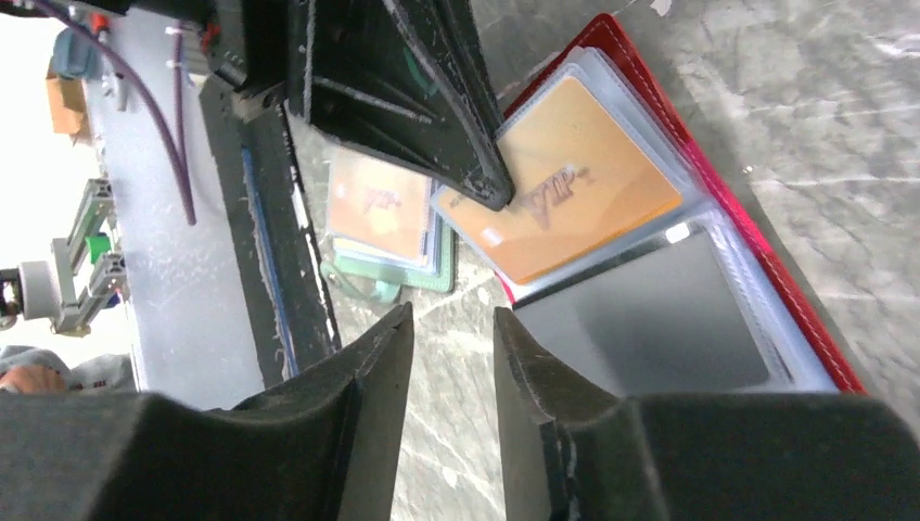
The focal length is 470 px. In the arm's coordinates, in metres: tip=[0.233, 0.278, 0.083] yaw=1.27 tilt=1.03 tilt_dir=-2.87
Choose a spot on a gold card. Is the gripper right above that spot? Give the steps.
Gold card: at (596, 189)
Going straight down, the gripper lands at: (546, 298)
Gap right in the picture: about 0.027 m
Gap up in the picture: about 0.042 m
Picture right, in the arm's axes = (cos(yaw), sin(yaw)) = (cos(1.27), sin(1.27)) = (0.296, 0.955)
Picture up, in the arm's axes = (-sin(yaw), cos(yaw)) = (-0.955, 0.296)
Move = gap right * picture right + gap up * picture up = 0.027 * (0.296, 0.955) + 0.042 * (-0.955, 0.296) = (-0.032, 0.038) m
Target = tip + move = (0.233, 0.278) + (-0.032, 0.038) = (0.201, 0.316) m
Length of the move = sqrt((-0.032)^2 + 0.038^2) = 0.050 m
Lined up (within 0.02 m)? 0.050 >= 0.02, so no
